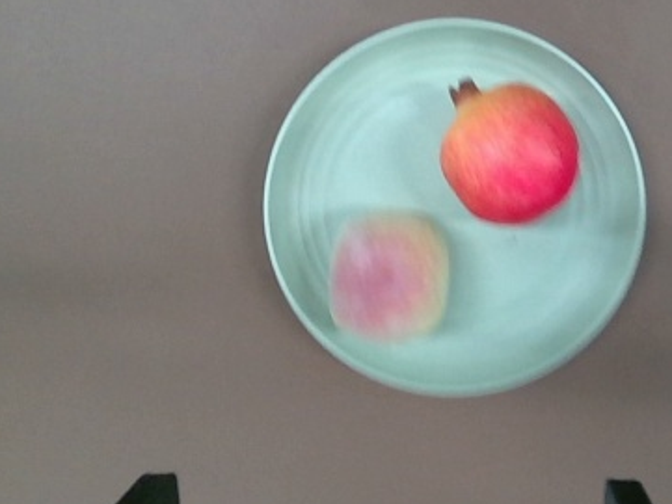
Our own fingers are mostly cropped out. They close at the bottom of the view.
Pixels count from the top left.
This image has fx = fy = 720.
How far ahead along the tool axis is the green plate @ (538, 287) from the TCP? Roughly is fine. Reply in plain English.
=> The green plate @ (538, 287) is 0.29 m ahead.
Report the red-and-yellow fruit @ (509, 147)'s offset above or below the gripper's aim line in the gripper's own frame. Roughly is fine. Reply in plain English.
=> In the tool frame, the vertical correction needed to align with the red-and-yellow fruit @ (509, 147) is 0.08 m up.
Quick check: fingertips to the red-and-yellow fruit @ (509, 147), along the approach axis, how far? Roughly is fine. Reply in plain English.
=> Around 0.22 m forward.
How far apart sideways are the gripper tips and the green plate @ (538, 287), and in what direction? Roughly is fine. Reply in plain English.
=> 0.07 m right to line up with the green plate @ (538, 287).
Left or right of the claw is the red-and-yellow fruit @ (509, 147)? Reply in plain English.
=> Right, I think.
